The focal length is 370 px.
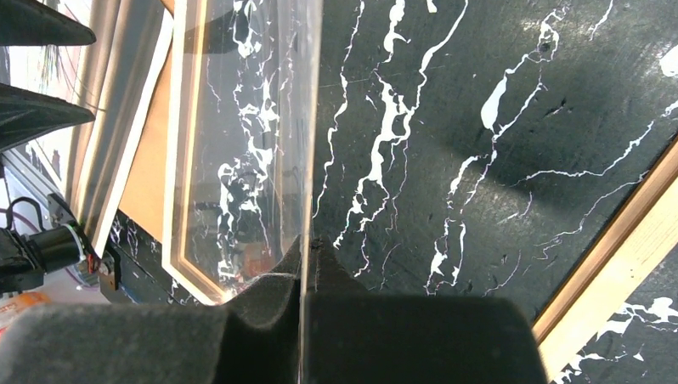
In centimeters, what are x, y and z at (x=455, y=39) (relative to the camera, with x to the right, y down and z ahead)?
(6.1, -8.0, 19.5)

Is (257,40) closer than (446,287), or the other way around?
(446,287)

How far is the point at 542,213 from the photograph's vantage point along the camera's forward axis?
0.195 meters

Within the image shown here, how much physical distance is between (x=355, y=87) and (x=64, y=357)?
0.223 meters

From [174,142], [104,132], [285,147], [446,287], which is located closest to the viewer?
[446,287]

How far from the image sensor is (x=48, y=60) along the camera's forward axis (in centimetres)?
44.8

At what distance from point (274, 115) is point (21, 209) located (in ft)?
2.279

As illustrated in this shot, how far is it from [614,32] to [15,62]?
2.266ft

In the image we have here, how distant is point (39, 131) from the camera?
10.51 inches

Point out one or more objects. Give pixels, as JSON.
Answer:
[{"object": "clear sheet", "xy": [305, 118]}]

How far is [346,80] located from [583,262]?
0.550 feet

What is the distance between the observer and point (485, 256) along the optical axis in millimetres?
218

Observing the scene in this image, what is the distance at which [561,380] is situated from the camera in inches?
8.36

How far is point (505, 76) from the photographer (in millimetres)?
187

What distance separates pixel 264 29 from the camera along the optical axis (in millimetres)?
261

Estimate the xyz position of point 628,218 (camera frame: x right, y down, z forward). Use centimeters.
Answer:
(13.2, 1.2, 17.0)

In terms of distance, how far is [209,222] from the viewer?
0.360 m

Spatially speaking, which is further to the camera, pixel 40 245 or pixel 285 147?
pixel 40 245
